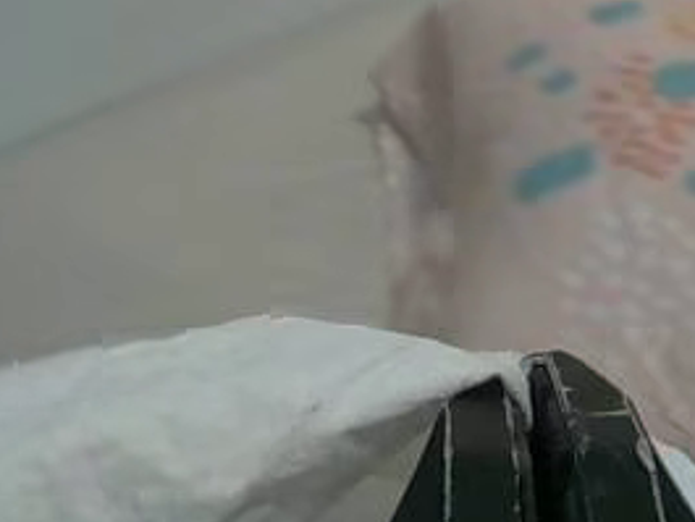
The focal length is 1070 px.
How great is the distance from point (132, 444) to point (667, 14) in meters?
0.414

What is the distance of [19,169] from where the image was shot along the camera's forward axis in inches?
31.41

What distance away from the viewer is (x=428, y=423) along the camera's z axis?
104 mm

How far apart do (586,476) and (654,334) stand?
0.992 feet

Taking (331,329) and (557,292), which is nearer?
(331,329)

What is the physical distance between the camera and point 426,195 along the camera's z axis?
0.612 metres

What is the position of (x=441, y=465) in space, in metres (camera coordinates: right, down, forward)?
(0.008, 0.017, 0.086)

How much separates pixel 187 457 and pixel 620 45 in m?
0.392

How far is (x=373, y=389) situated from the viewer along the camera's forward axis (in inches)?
4.14

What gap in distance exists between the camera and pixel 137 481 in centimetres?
10.8

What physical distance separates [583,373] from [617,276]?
0.295 m

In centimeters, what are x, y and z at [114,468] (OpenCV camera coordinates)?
(-2.3, 2.1, 10.9)

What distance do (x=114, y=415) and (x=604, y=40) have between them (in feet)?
1.300

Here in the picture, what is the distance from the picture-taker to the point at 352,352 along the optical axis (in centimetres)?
11.2

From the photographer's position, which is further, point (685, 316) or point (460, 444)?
point (685, 316)

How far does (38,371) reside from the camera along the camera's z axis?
0.122m

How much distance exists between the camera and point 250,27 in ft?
2.706

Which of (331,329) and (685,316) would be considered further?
(685,316)

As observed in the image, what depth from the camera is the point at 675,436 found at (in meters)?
0.361

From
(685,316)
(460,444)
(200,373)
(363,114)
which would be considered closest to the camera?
(460,444)

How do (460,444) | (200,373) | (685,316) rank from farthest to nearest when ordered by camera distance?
(685,316) → (200,373) → (460,444)

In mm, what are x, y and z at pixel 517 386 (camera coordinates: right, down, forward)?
(16, 12, 100)

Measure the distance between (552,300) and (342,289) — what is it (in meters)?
0.221
